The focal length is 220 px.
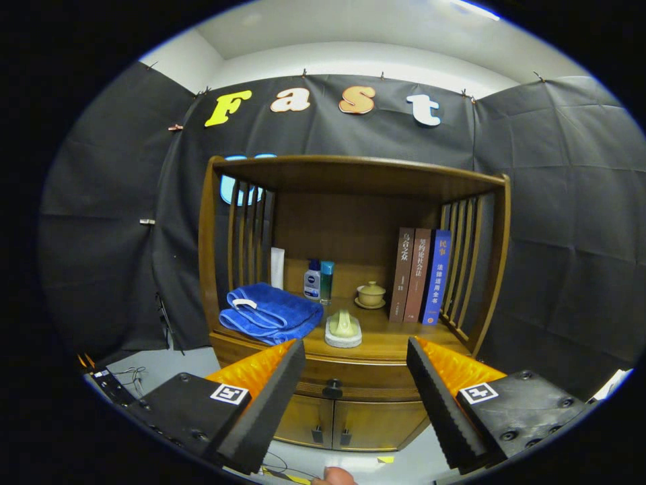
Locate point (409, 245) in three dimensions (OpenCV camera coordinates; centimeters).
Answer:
(19.8, 0.7, 47.9)

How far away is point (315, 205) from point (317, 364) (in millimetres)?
518

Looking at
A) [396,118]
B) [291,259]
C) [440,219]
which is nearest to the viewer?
[440,219]

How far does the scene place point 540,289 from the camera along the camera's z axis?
50.8 centimetres

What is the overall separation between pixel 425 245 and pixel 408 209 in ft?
0.678

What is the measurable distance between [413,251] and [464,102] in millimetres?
1417

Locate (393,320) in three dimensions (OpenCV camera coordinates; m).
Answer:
(0.172, 0.223, 0.497)

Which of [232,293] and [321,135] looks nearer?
[232,293]

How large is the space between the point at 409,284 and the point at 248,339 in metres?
0.385

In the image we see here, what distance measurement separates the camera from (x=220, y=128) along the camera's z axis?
108.1 cm

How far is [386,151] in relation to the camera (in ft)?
3.265

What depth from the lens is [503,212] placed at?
0.912 feet

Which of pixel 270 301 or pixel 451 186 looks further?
pixel 270 301

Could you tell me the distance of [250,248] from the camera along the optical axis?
56.7 cm

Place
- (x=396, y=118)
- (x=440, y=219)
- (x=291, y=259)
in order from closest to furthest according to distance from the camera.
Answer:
(x=440, y=219), (x=291, y=259), (x=396, y=118)

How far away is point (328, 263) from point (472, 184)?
42.0 centimetres

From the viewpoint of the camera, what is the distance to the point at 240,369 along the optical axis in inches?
3.67

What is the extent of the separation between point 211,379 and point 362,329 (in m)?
0.428

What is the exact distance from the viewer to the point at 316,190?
24.35 inches

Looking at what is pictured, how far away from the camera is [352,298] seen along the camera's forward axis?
0.673 m

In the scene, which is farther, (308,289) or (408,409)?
(308,289)

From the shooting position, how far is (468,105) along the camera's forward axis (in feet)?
3.120

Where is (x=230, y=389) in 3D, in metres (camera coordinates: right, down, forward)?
(-0.043, 0.068, 0.066)
